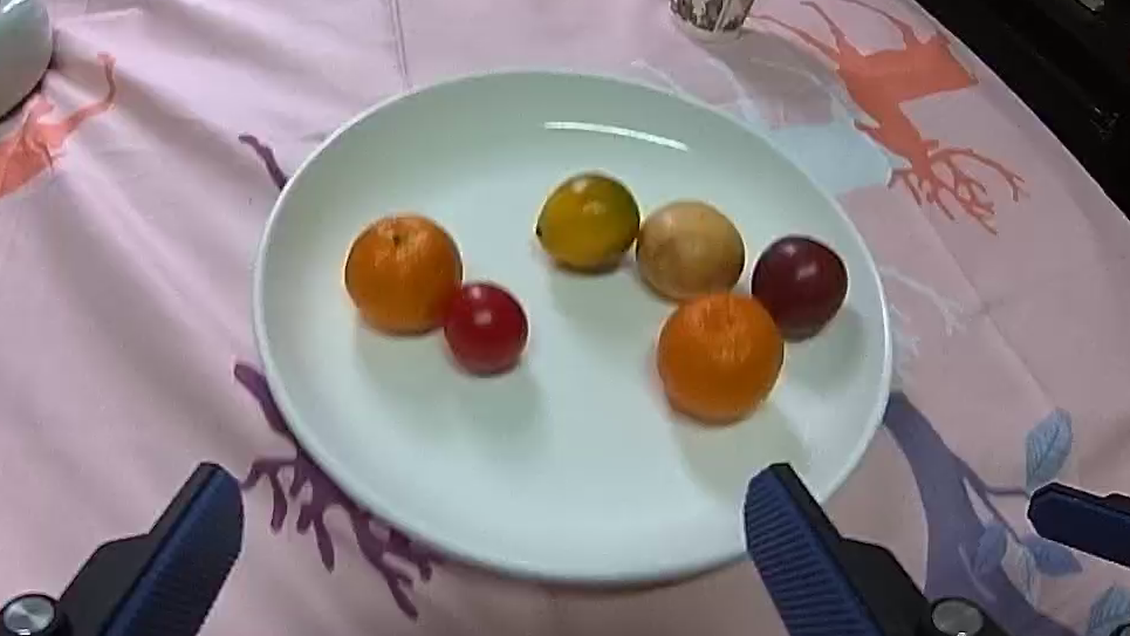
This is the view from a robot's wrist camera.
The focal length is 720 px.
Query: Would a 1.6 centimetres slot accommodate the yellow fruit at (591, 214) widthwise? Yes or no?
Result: No
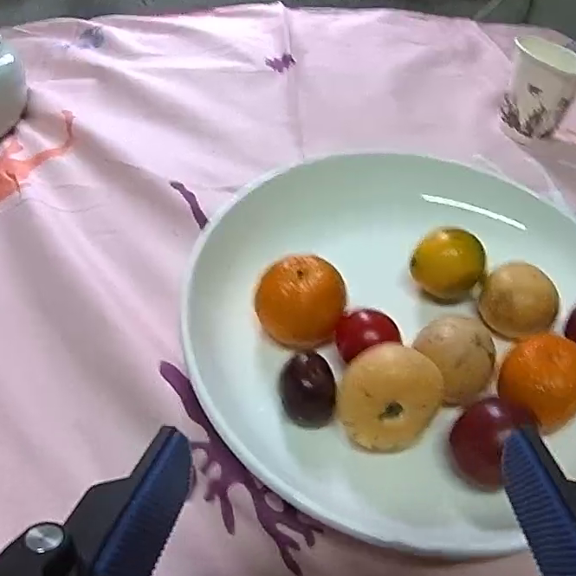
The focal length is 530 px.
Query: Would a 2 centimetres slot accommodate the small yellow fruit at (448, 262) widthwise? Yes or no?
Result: No
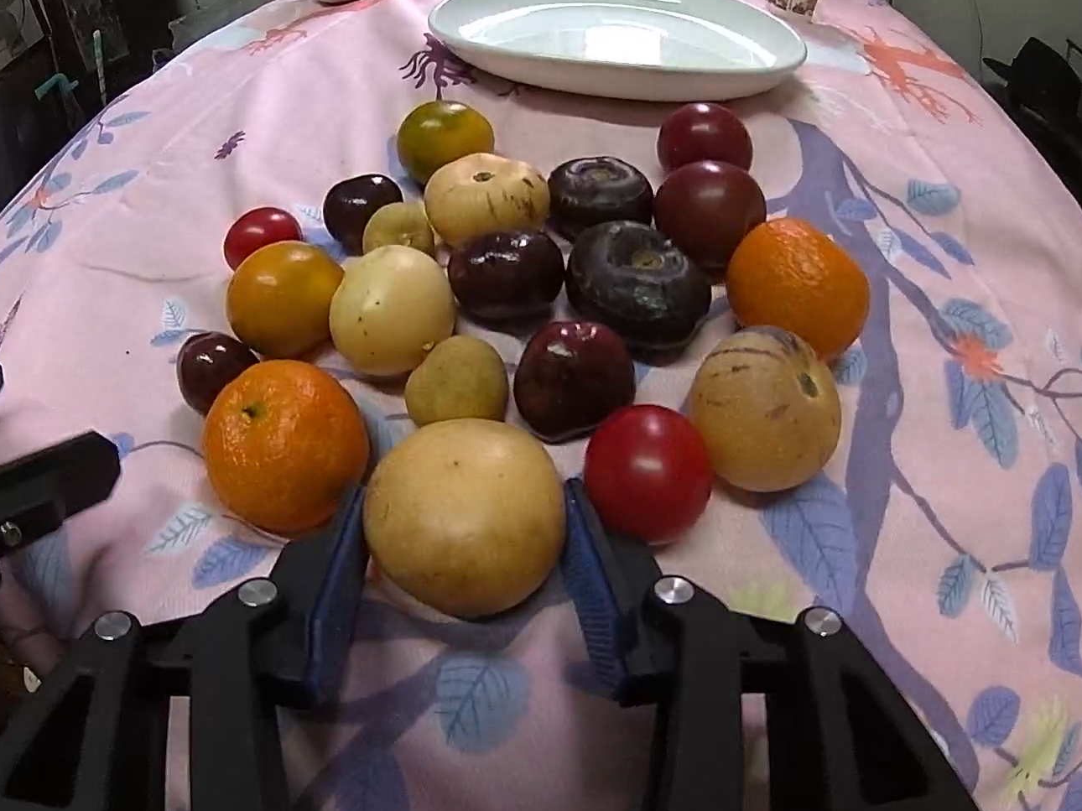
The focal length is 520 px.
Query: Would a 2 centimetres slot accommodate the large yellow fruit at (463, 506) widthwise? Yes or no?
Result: No
